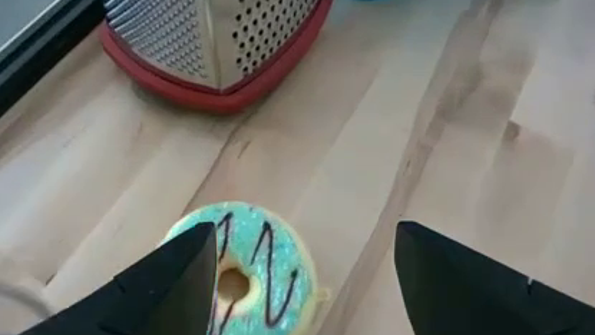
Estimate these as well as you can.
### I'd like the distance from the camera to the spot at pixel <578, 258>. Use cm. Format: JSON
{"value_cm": 26.7}

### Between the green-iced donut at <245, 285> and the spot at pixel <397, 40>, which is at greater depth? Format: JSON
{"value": "spot at pixel <397, 40>"}

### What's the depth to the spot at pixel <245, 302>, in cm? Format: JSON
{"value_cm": 21.3}

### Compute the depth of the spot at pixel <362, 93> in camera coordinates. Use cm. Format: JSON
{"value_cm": 30.5}

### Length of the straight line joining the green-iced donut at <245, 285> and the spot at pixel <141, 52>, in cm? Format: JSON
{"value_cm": 14.3}

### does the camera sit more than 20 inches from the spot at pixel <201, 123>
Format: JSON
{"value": false}

